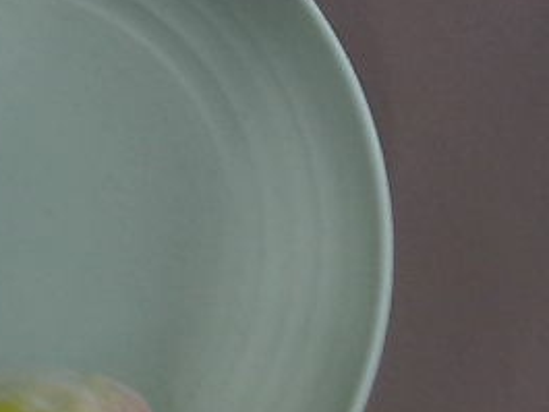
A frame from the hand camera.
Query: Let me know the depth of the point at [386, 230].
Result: roughly 248 mm
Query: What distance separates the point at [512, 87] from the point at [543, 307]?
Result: roughly 63 mm
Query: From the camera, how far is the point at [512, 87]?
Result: roughly 273 mm
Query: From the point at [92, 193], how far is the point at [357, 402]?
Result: roughly 91 mm
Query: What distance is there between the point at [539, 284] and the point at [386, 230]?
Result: roughly 57 mm
